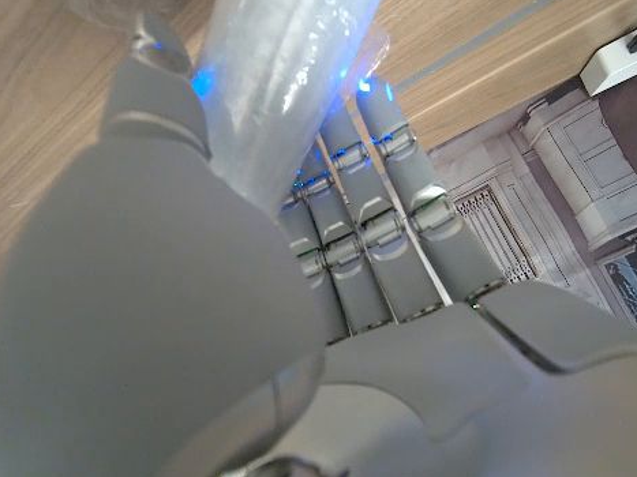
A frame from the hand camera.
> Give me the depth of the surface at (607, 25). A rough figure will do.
0.41 m from the camera.
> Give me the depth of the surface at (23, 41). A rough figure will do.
0.20 m from the camera.
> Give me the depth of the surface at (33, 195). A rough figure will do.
0.34 m from the camera.
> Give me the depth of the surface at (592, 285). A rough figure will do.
0.50 m from the camera.
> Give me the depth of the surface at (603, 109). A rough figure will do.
0.51 m from the camera.
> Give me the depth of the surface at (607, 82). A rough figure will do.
0.48 m from the camera.
